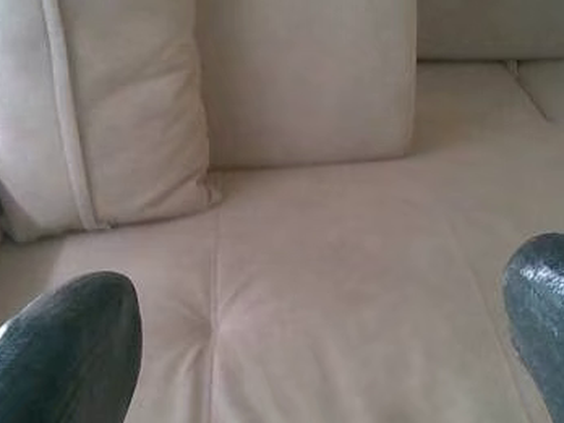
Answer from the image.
How much distance separates the camera from the surface at (x=248, y=182)?
about 91.9 centimeters
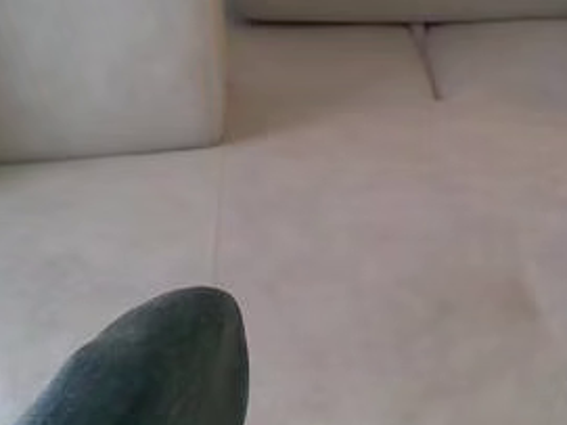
How much distance separates the camera from the surface at (x=406, y=135)?
about 101.2 centimeters
